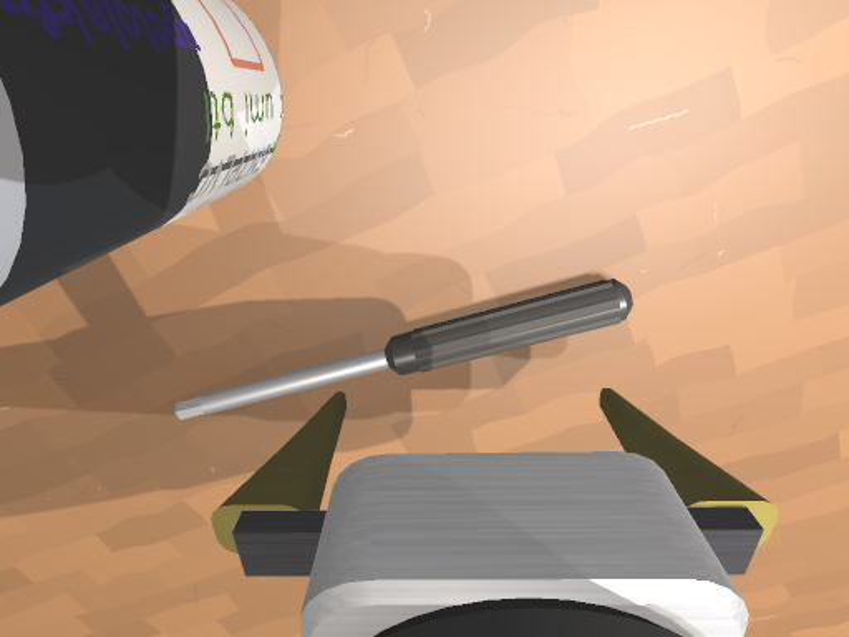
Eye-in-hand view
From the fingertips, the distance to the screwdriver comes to 2 cm.
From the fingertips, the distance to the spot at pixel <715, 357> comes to 9 cm.
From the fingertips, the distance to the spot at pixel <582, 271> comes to 5 cm.
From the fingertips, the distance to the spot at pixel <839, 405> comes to 15 cm.
